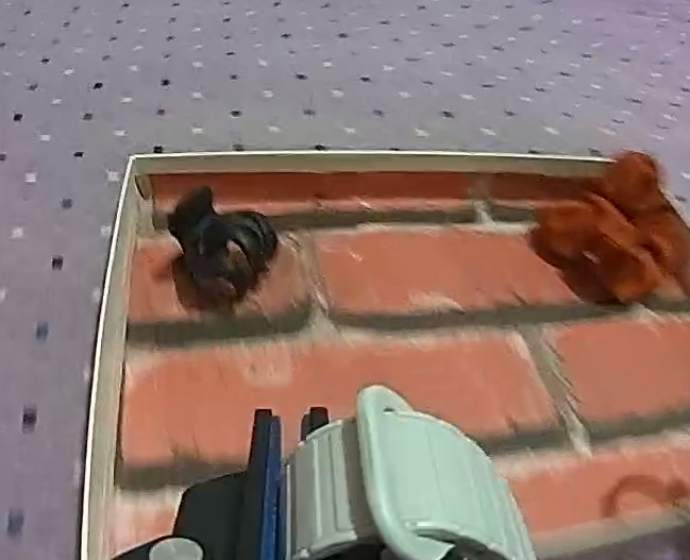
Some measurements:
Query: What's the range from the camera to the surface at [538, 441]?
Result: 282 millimetres
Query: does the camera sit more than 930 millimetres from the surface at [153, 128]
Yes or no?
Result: no
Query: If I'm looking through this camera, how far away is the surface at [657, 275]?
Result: 354 millimetres
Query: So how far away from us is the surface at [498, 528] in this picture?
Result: 79 millimetres
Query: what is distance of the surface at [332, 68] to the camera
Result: 519 millimetres
